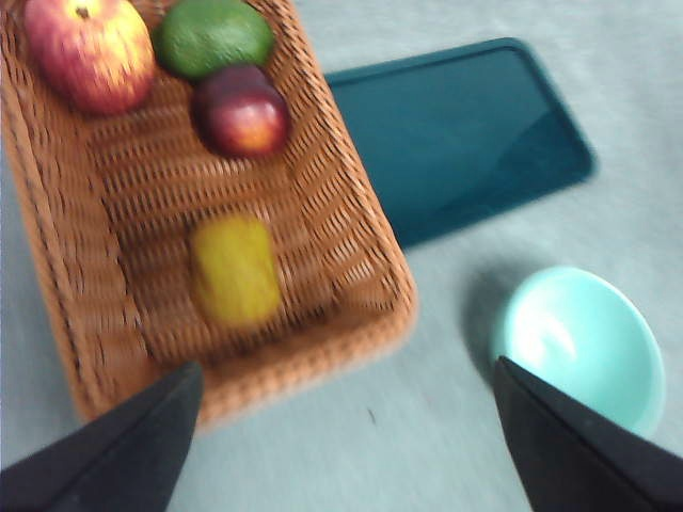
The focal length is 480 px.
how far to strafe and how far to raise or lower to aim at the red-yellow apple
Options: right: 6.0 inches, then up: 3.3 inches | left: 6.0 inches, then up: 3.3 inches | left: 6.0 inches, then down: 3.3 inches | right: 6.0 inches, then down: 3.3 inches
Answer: left: 6.0 inches, then up: 3.3 inches
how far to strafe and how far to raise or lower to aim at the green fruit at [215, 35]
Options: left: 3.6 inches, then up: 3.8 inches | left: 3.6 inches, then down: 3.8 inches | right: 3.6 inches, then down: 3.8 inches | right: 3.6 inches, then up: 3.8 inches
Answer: left: 3.6 inches, then up: 3.8 inches
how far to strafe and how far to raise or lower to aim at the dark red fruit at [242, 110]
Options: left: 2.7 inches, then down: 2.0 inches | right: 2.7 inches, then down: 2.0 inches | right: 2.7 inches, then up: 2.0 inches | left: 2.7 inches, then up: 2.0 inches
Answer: left: 2.7 inches, then up: 2.0 inches
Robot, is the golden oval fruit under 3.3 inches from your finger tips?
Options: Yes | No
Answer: No
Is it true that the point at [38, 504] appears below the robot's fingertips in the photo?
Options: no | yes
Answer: yes
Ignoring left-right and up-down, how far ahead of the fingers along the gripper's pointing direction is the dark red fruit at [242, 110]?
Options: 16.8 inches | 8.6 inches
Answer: 8.6 inches
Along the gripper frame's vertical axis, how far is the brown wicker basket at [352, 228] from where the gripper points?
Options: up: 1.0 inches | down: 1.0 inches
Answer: down: 1.0 inches
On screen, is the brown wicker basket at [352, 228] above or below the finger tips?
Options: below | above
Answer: above
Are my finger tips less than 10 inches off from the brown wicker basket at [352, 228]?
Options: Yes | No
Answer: Yes
